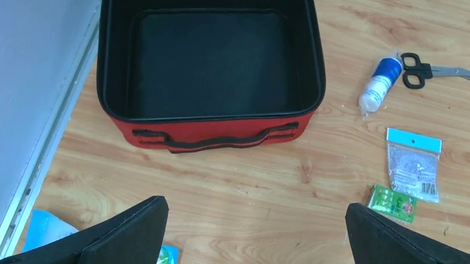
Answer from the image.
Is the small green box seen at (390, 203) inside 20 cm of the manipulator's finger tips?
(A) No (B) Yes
(A) No
